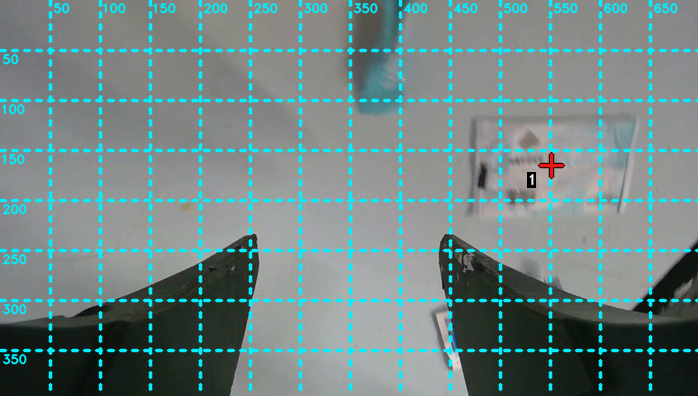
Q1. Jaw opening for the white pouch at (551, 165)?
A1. My estimate is 62 mm.

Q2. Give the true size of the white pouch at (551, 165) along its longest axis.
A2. Around 106 mm, longest side.

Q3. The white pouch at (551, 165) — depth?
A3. Roughly 218 mm from the viewpoint.

